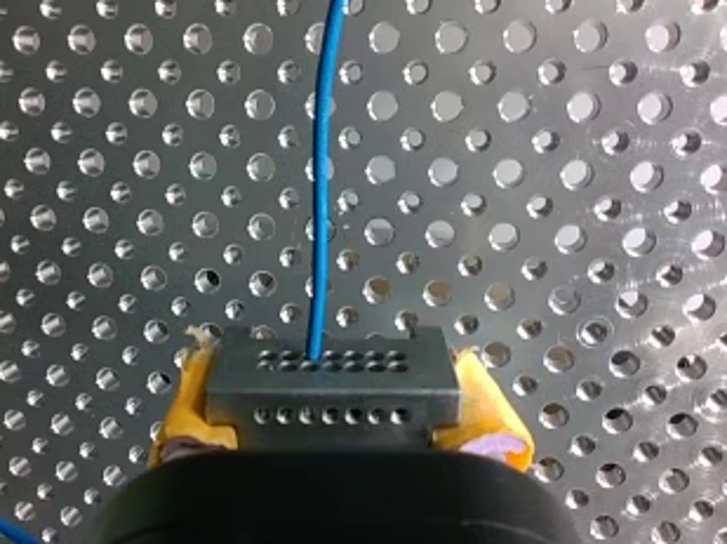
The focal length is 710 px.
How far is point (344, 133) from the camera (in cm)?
22.8
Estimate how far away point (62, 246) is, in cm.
25.5
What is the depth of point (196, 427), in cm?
11.3
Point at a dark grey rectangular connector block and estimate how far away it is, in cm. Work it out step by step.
Position in the image: (363, 399)
Edges: (208, 388), (457, 388)
Span in the image = 457 - 208 = 249 px
Actual span ≈ 4.0 cm
Depth = focal length * actual span / span in the image = 710 * 4.0 / 249 = 11.4 cm
